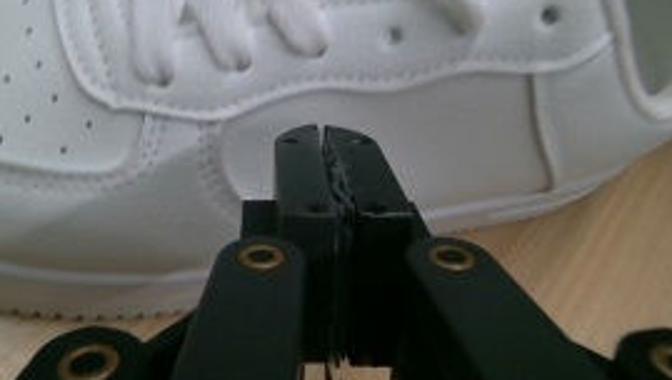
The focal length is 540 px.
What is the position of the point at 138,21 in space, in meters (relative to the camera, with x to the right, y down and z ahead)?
(-0.045, -0.038, 0.117)

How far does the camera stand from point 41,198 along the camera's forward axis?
0.117 metres

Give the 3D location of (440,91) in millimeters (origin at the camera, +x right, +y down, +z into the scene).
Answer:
(26, -25, 140)

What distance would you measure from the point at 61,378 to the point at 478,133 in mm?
124

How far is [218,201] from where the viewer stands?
117 millimetres

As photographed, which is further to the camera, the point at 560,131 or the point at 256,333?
the point at 560,131

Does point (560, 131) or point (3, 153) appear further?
point (560, 131)

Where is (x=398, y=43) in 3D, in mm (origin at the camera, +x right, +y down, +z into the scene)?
(15, -35, 131)

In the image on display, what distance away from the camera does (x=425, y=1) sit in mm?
129

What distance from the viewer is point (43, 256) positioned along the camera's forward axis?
0.385ft

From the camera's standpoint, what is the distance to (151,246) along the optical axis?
0.387ft

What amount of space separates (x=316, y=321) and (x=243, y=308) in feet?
0.072

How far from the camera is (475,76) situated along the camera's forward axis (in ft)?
0.459

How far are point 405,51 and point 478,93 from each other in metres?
0.024

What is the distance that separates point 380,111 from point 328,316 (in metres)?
0.066

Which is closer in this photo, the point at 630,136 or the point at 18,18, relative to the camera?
the point at 18,18

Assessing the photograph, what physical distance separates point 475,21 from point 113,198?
93mm

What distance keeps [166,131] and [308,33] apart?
0.040 m

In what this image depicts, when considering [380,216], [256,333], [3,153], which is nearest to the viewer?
[256,333]

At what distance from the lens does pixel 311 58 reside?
0.127 m

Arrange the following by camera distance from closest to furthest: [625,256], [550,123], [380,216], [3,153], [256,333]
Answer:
[256,333], [380,216], [3,153], [550,123], [625,256]

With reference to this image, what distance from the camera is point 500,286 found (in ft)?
0.230

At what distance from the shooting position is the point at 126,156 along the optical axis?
11.9cm
